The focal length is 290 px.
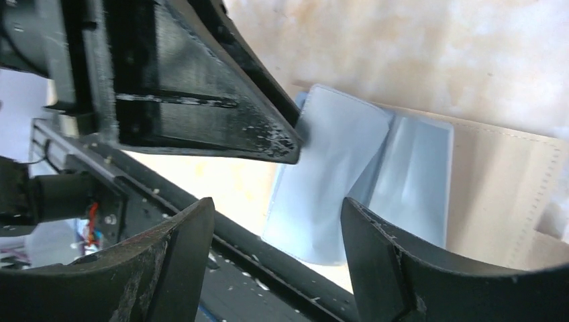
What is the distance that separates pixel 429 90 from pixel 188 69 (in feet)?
0.420

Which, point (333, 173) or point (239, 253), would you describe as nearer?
point (333, 173)

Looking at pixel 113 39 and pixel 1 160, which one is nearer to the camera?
pixel 113 39

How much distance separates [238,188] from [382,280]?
17.7 centimetres

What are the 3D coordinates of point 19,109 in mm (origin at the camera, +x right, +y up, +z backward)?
(-518, 104, -561)

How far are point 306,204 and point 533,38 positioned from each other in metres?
0.134

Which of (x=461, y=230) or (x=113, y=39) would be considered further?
(x=461, y=230)

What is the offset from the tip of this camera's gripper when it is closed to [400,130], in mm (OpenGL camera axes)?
(69, 39, -12)

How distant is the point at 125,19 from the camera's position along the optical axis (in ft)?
0.369

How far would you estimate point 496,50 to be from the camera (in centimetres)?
14.3

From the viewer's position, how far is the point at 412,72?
0.167 meters

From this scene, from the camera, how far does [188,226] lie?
0.347 feet

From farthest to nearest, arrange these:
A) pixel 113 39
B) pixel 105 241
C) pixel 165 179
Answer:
pixel 105 241 > pixel 165 179 > pixel 113 39

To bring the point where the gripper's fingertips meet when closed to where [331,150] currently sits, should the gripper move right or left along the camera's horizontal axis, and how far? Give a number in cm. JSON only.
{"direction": "right", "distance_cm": 2.6}

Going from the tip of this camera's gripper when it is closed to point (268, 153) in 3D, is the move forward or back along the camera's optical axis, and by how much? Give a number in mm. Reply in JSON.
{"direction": "back", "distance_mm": 24}

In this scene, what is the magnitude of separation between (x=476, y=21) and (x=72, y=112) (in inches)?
7.65

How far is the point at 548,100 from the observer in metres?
0.133

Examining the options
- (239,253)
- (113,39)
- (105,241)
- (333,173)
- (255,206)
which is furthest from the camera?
(105,241)

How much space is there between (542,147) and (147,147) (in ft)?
0.592

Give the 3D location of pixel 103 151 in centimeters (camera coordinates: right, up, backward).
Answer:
(-27.0, 1.8, -42.8)

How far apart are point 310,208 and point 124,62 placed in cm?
10.8

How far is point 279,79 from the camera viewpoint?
22.3 centimetres

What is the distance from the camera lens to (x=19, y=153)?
58.5cm

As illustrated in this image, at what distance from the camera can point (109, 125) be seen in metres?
0.120

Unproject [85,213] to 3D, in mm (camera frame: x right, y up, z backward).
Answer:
(-275, -70, -397)

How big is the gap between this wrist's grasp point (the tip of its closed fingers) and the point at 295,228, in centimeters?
1.9

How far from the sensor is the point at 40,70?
0.141 meters
